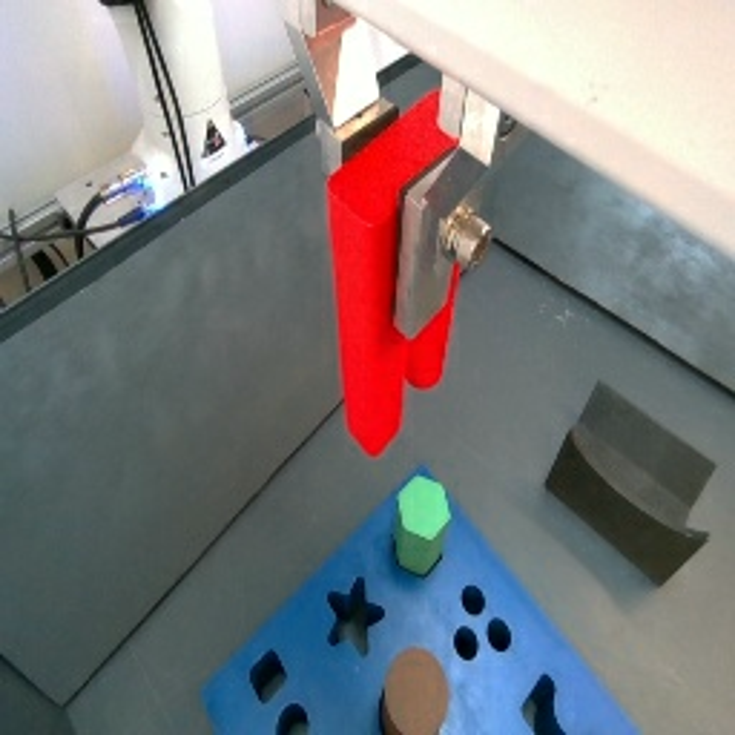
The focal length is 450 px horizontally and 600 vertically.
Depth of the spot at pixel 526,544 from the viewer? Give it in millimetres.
About 433 mm.
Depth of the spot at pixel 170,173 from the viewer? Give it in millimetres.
About 590 mm.
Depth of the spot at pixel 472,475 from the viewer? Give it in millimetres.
About 470 mm.
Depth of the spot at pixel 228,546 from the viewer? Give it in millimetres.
About 434 mm.
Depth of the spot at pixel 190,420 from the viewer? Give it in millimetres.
About 422 mm.
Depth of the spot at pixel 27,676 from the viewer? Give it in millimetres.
About 351 mm.
